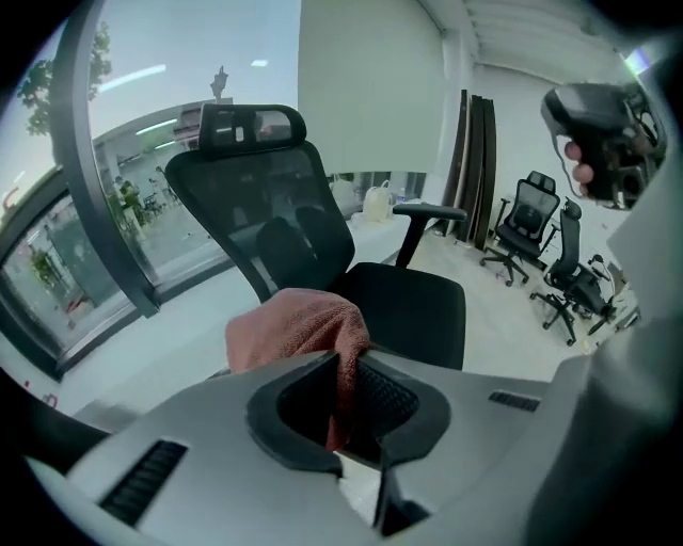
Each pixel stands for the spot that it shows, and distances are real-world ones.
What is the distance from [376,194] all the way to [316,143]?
570 mm

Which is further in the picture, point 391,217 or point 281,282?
point 391,217

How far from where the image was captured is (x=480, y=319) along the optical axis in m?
0.964

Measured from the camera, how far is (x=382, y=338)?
408 millimetres

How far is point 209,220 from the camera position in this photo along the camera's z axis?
0.311m

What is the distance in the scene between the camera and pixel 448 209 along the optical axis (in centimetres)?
43.0

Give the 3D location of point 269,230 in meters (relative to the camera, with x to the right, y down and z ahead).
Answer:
(-0.202, -0.116, 0.424)

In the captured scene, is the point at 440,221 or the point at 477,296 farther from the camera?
the point at 440,221

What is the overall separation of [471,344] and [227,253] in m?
1.337

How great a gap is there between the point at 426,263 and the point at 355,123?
1.251 metres

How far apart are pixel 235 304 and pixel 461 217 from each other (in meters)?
0.846

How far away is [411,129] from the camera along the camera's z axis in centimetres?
97.5

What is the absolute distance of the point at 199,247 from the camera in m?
0.633

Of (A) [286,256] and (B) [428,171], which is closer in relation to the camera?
(A) [286,256]

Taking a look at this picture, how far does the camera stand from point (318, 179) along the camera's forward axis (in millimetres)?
580

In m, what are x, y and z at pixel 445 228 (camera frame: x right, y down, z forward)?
(1.330, -0.553, 1.808)

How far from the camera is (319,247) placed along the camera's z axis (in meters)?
0.549

